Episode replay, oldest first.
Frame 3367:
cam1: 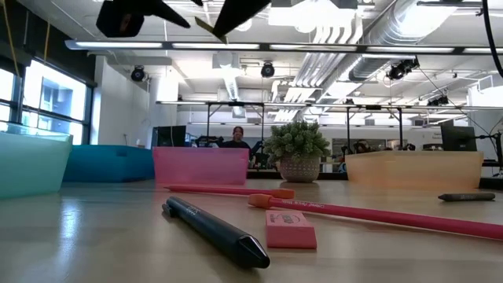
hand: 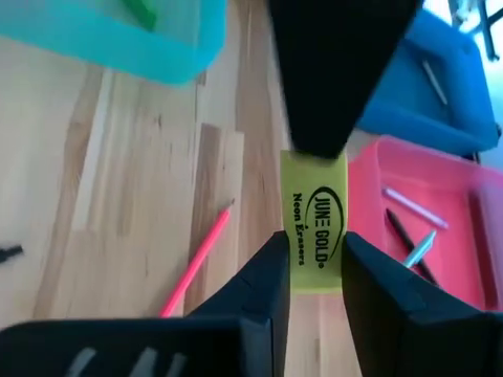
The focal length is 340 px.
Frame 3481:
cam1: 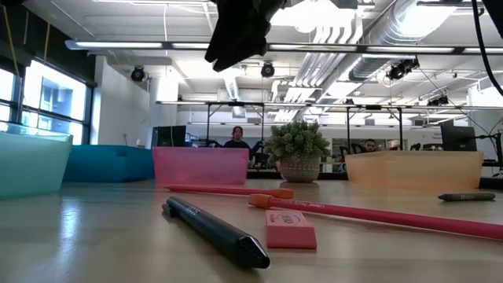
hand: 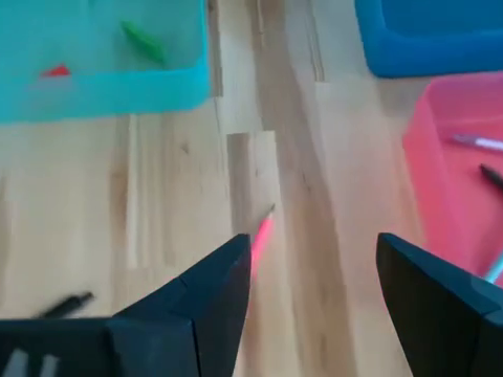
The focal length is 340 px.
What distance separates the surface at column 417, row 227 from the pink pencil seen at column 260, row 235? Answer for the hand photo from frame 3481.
~138 mm
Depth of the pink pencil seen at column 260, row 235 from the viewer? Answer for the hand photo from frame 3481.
I'd say 284 mm.
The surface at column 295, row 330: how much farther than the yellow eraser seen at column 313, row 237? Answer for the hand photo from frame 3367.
About 212 mm.
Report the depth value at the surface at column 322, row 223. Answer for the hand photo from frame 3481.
Looks like 288 mm.
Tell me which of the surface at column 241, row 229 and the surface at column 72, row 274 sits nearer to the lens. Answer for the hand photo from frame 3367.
Should be the surface at column 72, row 274.
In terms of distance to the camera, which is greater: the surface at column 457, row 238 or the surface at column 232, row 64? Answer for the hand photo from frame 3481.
The surface at column 232, row 64 is farther.
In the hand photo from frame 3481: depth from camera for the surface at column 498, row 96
Its depth is about 280 mm.
